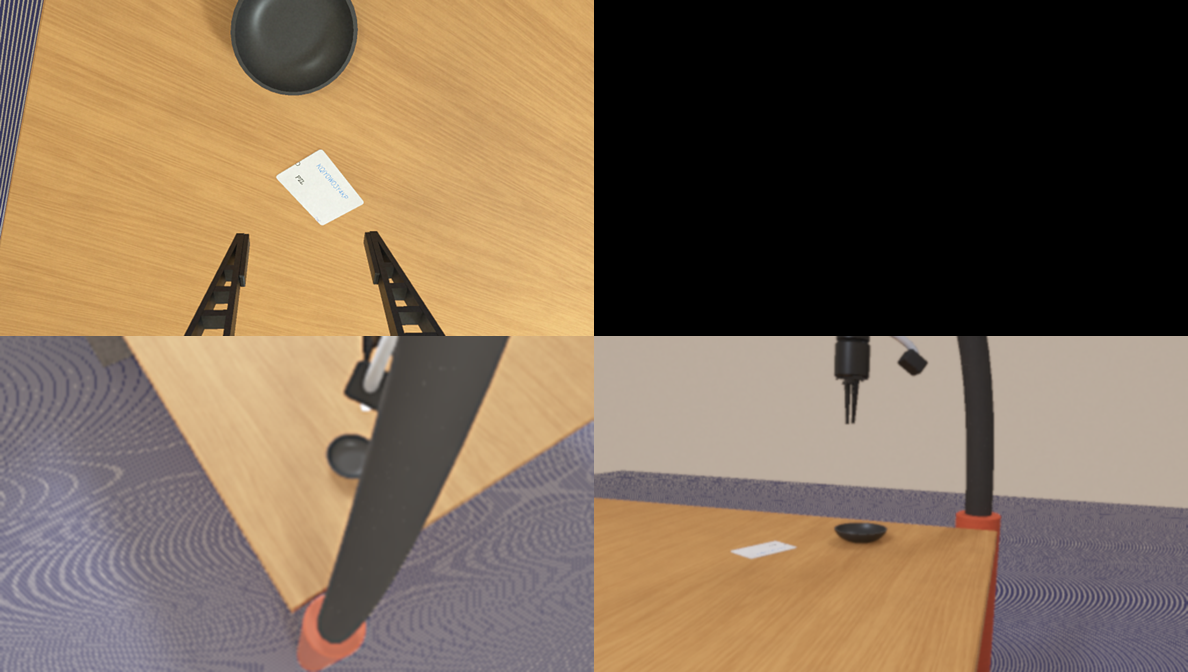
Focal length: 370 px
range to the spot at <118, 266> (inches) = 16.5
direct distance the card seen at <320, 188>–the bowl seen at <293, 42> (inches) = 5.9
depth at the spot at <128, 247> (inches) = 15.9
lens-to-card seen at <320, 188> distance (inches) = 14.6
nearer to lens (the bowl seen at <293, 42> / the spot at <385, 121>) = bowl seen at <293, 42>
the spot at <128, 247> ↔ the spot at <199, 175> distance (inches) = 5.1
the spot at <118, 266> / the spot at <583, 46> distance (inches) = 19.8
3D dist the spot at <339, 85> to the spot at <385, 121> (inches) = 2.2
